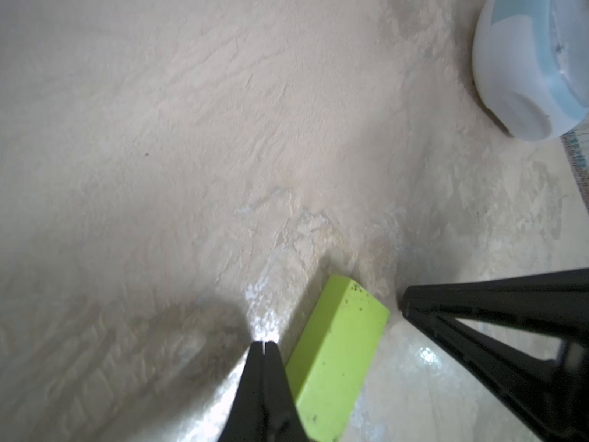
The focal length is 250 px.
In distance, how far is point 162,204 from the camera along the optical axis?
0.281 feet

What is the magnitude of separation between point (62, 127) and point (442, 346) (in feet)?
0.619

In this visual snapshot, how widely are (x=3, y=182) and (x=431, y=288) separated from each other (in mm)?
181

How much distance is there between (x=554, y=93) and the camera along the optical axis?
0.574 feet

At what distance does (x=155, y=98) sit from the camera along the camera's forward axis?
3.37 inches

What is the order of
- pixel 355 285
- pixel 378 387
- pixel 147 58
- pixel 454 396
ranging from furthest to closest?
1. pixel 454 396
2. pixel 378 387
3. pixel 355 285
4. pixel 147 58

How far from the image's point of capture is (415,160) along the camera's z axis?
0.159 metres

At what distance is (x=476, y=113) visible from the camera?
0.197 meters

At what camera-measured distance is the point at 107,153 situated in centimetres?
7.7

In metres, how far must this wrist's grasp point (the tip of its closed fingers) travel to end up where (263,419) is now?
0.031

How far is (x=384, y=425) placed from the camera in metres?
0.140

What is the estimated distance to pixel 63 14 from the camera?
7.1 cm

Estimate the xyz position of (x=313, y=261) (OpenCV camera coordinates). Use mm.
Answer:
(8, 18, 118)

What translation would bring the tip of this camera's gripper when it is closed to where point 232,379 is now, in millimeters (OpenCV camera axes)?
(-14, 10, 0)

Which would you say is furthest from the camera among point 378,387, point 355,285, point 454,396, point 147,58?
point 454,396

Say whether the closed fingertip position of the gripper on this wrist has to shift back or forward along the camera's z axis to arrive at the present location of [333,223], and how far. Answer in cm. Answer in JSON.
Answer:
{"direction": "forward", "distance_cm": 2.9}

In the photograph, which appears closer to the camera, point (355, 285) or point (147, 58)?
point (147, 58)

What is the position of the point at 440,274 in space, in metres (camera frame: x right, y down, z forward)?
(0.090, 0.031, 0.167)

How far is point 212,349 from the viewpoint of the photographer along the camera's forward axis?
0.092m

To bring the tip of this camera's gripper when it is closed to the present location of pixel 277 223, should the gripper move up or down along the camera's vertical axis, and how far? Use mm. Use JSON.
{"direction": "up", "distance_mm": 47}

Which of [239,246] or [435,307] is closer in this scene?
[239,246]

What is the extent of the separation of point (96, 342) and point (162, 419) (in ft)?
0.113

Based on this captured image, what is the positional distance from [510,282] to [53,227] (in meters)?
0.183

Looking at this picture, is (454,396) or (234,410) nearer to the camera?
(234,410)

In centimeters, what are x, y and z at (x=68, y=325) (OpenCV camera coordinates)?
(-7.1, 3.1, 7.0)

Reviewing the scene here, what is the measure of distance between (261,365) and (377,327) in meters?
0.061

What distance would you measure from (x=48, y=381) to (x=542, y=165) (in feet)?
1.171
